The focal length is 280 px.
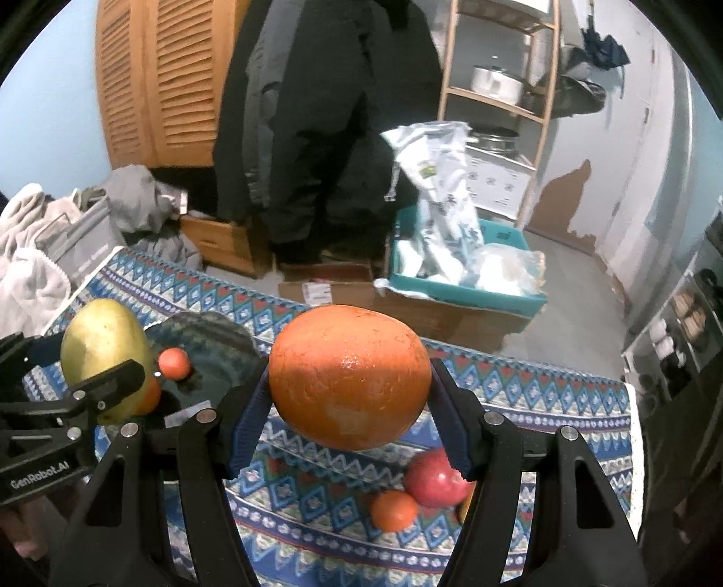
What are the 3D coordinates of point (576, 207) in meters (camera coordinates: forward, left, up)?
(1.204, -1.364, 0.511)

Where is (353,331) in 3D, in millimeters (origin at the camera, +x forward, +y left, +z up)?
(93, -1, -13)

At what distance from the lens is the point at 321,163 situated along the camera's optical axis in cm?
53.6

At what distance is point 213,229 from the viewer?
33.81 inches

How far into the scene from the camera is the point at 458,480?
213 millimetres

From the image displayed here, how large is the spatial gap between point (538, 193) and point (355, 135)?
52.29 inches

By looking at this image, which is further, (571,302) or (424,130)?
(571,302)

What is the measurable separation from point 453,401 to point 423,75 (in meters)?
0.74

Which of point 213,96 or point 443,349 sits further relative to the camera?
point 213,96

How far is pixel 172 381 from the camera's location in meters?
0.32

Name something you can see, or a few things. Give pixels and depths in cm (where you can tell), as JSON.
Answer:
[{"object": "patterned cloth", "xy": [316, 497], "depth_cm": 23.1}, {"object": "small orange fruit", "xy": [174, 364], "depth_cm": 30.6}, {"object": "mango", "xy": [102, 348]}, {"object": "plate", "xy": [208, 343], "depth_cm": 36.6}]

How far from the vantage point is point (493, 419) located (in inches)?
2.68

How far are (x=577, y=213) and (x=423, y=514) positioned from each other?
1.80 m

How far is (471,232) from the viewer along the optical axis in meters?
0.60

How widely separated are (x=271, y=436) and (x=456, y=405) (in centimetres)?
24.9

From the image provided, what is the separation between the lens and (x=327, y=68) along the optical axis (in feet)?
1.33

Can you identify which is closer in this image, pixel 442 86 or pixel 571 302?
pixel 442 86

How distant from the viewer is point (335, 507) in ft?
0.75
